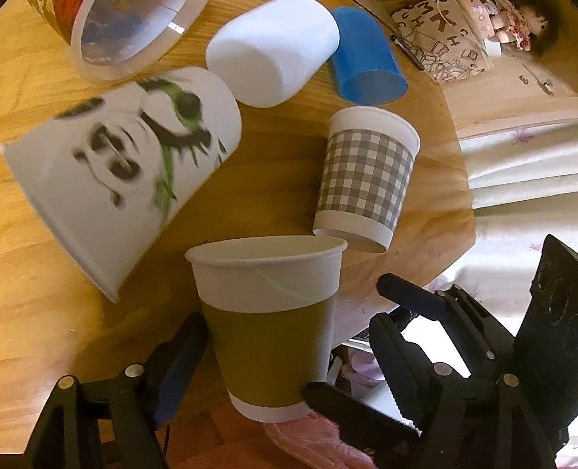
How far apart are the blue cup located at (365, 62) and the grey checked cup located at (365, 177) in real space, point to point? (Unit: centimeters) That's roughly 11.5 cm.
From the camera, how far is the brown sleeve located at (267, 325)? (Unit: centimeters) Maybe 9.0 cm.
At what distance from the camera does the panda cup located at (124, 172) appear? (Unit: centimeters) Approximately 6.1 cm.
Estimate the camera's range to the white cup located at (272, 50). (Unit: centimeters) Somewhere near 11.3 cm.
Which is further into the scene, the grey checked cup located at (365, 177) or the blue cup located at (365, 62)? The blue cup is farther.
